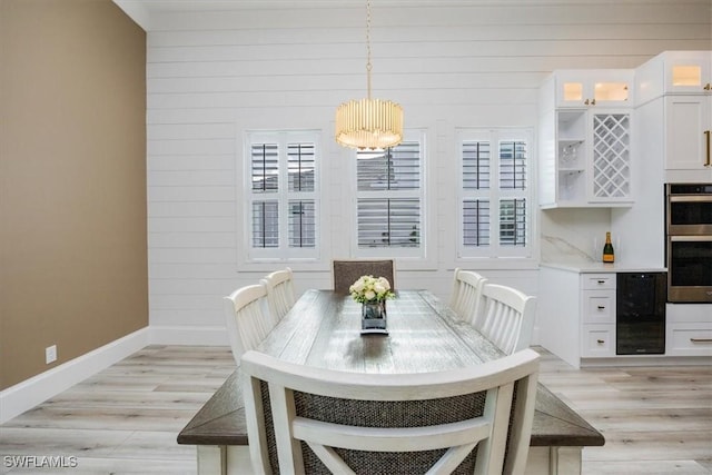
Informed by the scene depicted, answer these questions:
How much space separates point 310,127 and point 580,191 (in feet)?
9.03

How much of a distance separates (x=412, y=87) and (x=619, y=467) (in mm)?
3616

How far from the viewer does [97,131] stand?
12.1 ft

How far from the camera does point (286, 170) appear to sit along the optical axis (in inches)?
177

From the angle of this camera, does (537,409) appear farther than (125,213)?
No

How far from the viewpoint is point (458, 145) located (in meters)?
4.46

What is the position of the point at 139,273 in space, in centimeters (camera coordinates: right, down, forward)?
(-220, 36, 434)

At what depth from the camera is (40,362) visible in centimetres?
299

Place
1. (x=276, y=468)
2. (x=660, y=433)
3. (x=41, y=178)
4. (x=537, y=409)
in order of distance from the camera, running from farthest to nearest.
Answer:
(x=41, y=178)
(x=660, y=433)
(x=537, y=409)
(x=276, y=468)

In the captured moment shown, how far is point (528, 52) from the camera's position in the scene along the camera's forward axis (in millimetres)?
4414

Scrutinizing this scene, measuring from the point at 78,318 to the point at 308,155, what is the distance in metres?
2.55

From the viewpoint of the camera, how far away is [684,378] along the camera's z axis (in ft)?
11.4

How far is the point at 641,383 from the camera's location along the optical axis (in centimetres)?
336

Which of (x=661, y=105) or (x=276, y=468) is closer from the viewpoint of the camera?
(x=276, y=468)

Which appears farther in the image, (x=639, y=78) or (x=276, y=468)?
(x=639, y=78)

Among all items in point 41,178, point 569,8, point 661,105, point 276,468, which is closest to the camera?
point 276,468

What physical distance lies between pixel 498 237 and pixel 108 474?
3.80m

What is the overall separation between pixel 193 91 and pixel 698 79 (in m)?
4.75

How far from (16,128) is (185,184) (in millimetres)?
1747

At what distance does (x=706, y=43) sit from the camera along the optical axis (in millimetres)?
4398

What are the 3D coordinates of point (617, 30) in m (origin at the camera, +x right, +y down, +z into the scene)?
(2.71, -2.14, 4.41)

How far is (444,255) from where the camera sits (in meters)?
4.43

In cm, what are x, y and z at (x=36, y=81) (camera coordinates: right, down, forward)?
(-224, -109, 298)
